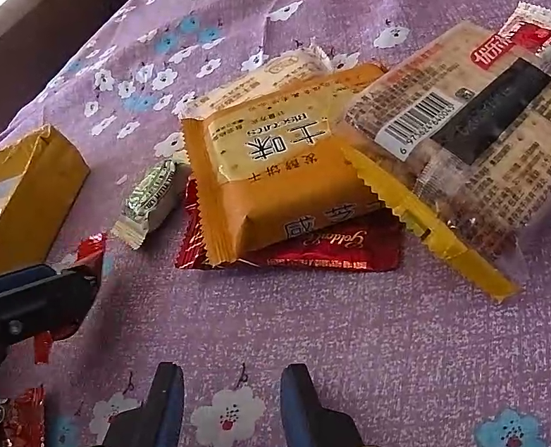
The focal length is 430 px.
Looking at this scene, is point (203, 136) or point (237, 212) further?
point (203, 136)

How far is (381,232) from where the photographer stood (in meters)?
0.15

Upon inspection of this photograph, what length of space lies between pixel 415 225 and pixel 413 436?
2.30 inches

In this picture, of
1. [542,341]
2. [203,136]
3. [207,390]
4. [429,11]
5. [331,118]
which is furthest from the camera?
[429,11]

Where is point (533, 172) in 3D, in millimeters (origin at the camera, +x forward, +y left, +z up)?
(110, -76, 16)

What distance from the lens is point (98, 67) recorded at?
36.3cm

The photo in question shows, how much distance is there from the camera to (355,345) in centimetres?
12.8

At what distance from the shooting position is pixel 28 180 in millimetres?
235

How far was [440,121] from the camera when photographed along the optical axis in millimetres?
122

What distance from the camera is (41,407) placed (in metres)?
0.16

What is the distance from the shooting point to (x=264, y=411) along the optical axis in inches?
4.98

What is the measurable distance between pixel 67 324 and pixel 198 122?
4.16 inches

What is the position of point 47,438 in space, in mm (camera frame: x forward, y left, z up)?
(154, 99, -94)

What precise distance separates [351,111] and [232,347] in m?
0.09

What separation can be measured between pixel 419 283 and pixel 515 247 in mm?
35

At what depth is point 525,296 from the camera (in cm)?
11.2

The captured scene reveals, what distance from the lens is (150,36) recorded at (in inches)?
13.74

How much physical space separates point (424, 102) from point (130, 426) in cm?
12.2

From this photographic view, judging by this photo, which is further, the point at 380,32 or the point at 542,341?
the point at 380,32

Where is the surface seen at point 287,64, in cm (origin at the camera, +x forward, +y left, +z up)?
(23.4, -0.8, 9.0)

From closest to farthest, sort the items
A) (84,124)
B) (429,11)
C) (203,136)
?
(203,136) → (429,11) → (84,124)

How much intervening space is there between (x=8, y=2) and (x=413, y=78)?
167.5 centimetres

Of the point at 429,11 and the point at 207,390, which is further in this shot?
the point at 429,11
